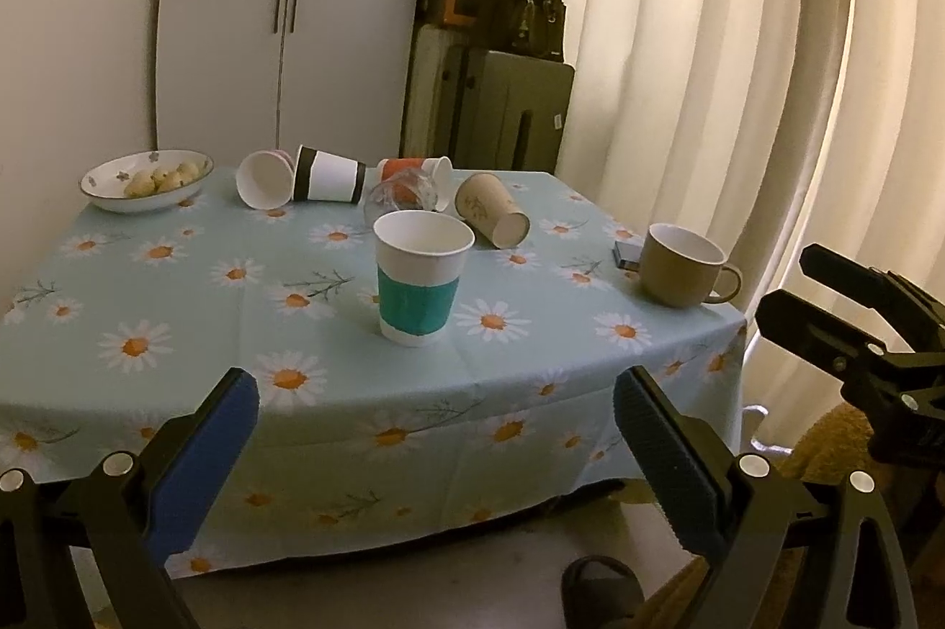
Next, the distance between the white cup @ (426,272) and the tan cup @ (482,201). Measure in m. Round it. 0.24 m
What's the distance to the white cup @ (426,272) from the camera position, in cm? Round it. 31 cm
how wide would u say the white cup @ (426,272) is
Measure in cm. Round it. 6 cm
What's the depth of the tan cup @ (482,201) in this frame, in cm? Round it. 53 cm
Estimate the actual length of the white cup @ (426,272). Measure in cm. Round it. 11 cm
